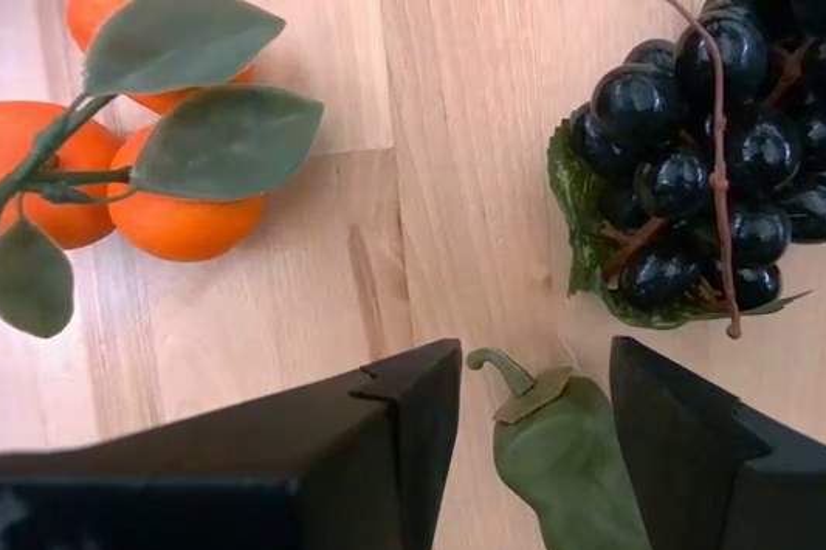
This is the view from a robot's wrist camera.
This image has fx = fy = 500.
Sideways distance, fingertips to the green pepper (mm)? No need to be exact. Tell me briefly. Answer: Probably 9 mm to the right.
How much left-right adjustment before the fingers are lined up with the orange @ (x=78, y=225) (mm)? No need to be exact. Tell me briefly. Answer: Approximately 133 mm to the left.
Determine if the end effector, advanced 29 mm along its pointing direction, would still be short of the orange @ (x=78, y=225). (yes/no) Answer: Yes.
